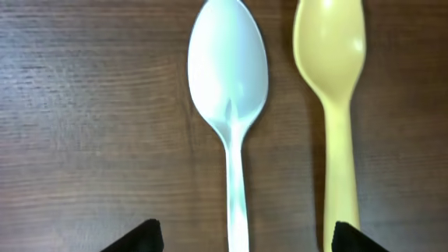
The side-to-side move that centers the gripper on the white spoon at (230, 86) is 0.8 cm left.
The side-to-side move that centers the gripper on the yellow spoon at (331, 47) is 3.7 cm right.
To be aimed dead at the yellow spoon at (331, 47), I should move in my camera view up.
